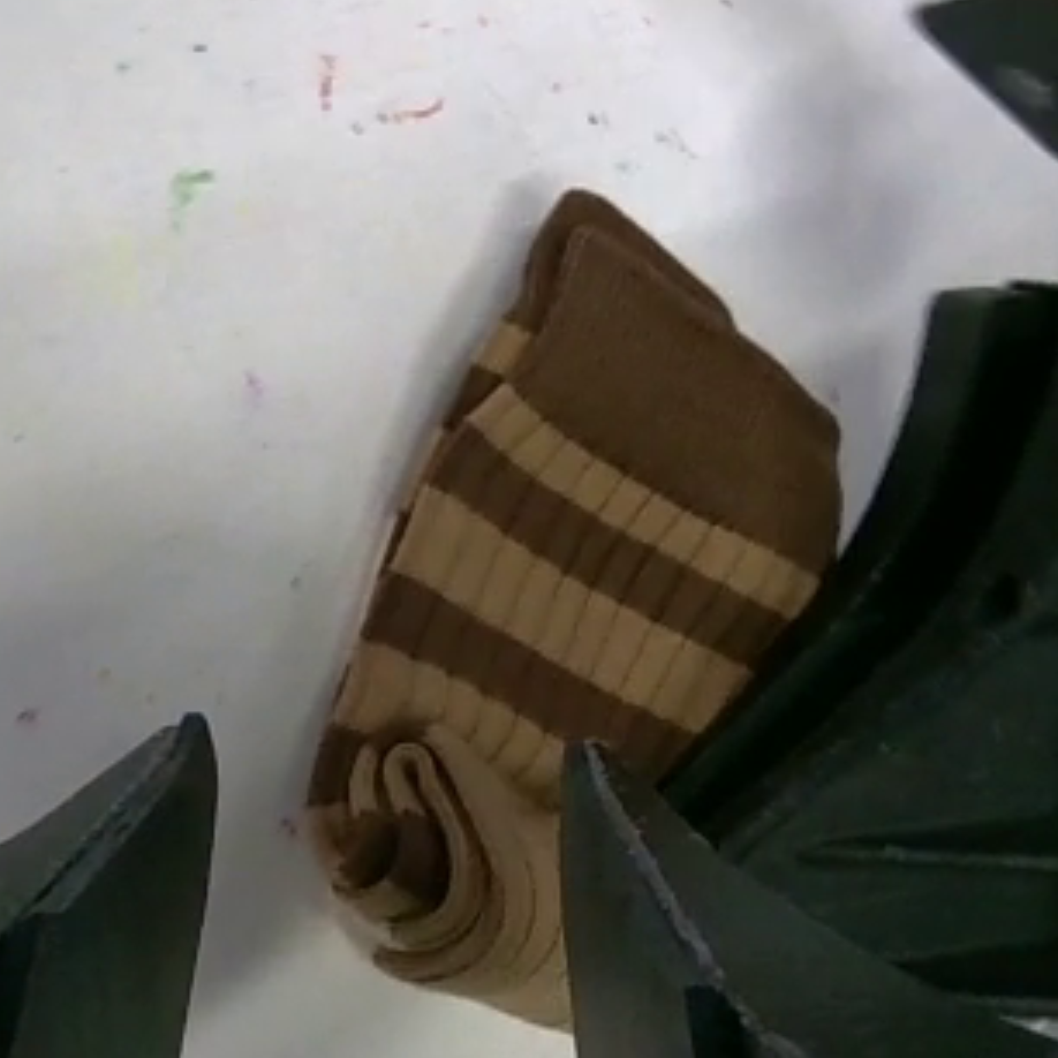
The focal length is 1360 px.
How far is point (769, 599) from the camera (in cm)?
21.7
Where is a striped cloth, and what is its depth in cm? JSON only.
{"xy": [617, 527], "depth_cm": 21.1}
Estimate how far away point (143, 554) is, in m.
0.190
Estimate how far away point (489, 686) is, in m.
0.202
